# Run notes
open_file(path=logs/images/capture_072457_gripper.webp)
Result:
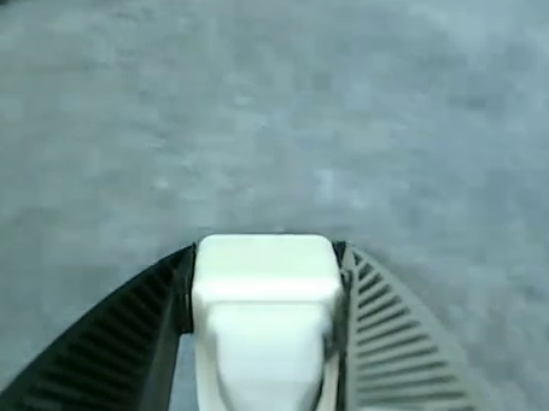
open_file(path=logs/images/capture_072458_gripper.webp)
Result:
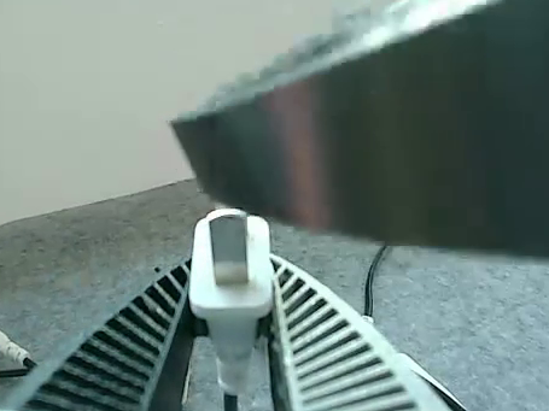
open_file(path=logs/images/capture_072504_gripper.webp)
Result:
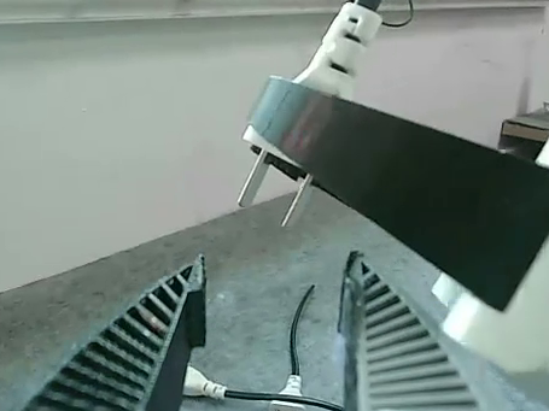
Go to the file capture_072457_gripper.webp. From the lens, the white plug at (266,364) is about ninety-six millimetres away.
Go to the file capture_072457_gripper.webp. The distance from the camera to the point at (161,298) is one hundred ten millimetres.
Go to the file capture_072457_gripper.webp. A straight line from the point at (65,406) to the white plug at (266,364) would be thirty-four millimetres long.
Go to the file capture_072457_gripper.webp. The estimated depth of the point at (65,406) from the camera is eighty-one millimetres.
